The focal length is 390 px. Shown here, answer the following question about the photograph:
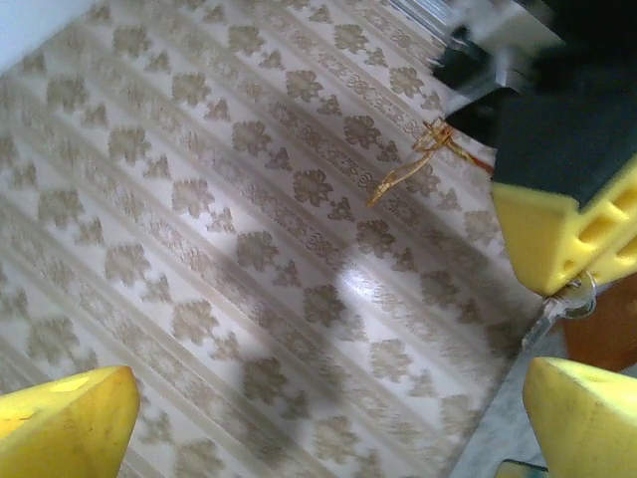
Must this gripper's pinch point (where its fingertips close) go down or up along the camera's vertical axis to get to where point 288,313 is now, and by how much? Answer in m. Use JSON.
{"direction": "down", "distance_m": 0.079}

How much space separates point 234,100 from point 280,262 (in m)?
0.301

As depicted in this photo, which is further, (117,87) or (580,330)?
(117,87)

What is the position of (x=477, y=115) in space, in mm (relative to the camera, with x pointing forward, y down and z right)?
(195, -63, 78)

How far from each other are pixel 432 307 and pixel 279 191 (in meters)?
0.316

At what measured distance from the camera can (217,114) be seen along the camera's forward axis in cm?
66.9

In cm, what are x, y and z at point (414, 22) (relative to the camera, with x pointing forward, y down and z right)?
(77.2, -43.6, 18.6)

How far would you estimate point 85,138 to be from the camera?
62.8 centimetres

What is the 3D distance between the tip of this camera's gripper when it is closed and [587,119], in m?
0.104

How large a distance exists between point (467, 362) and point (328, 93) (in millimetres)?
521

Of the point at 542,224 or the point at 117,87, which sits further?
the point at 117,87

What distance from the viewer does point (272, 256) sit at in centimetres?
62.0

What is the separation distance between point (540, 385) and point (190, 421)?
22.23 inches

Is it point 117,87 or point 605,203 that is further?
point 117,87

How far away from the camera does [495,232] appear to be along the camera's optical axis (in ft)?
2.238

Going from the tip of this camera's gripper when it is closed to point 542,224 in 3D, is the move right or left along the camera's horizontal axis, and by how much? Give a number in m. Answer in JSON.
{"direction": "right", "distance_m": 0.065}

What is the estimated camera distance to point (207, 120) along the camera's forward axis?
2.179ft

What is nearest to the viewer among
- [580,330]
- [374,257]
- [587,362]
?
[587,362]

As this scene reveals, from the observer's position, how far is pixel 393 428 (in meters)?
0.578

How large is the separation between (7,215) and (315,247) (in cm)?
47.2

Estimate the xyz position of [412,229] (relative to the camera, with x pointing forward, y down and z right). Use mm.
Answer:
(661, -17, 154)

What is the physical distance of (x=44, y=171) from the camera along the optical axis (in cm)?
60.7

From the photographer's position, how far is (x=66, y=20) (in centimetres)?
67.0

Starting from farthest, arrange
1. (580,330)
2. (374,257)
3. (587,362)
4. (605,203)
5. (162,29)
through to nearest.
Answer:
1. (162,29)
2. (374,257)
3. (580,330)
4. (587,362)
5. (605,203)

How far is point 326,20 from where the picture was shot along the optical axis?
2.452ft

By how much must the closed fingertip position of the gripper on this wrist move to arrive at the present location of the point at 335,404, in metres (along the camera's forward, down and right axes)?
(0.484, 0.212, 0.019)

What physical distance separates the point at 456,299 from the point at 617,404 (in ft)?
1.977
